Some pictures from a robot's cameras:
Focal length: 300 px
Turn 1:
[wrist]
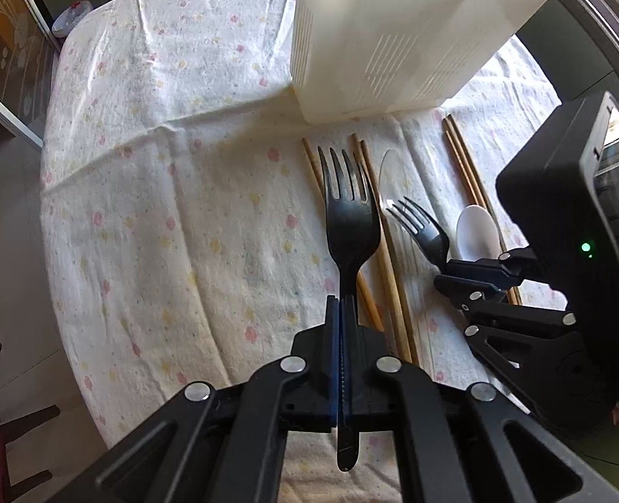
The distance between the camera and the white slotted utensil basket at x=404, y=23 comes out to 0.116 m.
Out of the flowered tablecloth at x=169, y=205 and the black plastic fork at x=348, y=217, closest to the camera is the black plastic fork.
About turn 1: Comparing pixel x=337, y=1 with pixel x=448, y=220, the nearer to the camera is pixel x=337, y=1.
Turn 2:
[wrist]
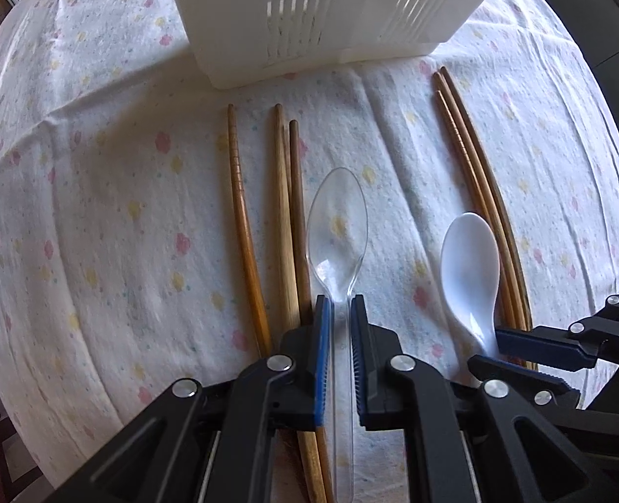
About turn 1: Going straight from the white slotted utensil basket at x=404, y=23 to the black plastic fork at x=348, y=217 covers 0.106 m.
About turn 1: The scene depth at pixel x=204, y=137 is 0.206 m.
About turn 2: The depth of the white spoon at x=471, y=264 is 0.137 m.
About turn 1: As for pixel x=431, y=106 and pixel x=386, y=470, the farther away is pixel x=431, y=106.
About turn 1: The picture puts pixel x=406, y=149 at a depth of 0.221 m.
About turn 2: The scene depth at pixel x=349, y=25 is 0.102 m.
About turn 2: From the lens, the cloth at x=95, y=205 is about 0.124 m away.
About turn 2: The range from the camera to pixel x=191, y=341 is 0.127 m.
